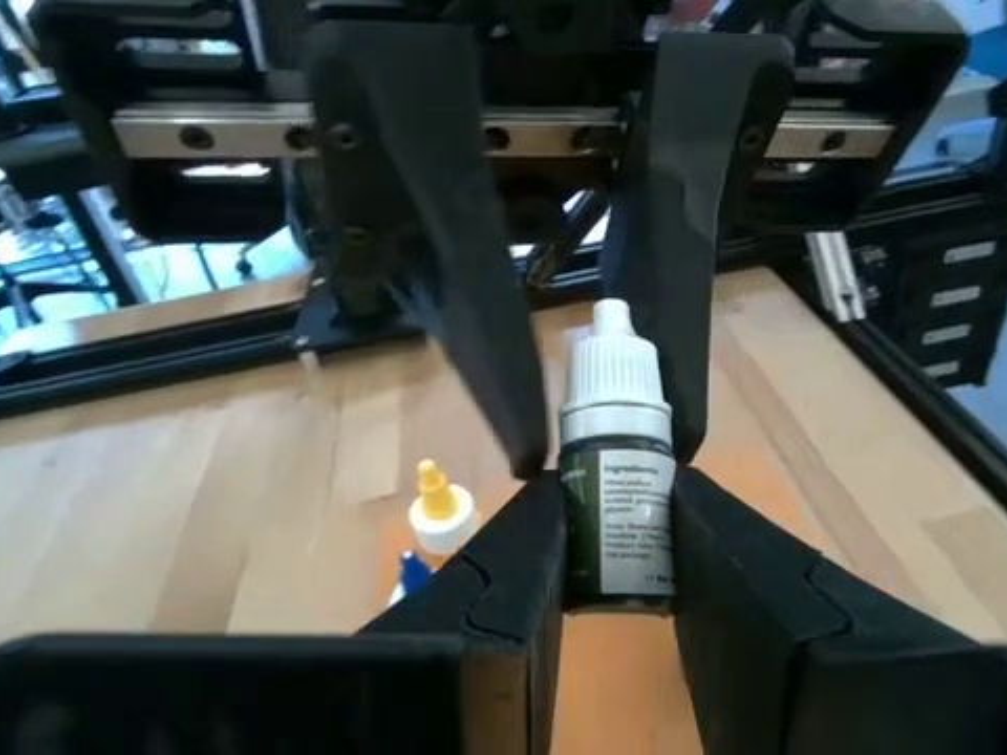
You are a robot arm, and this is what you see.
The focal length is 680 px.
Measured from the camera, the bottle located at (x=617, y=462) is 10 centimetres away.
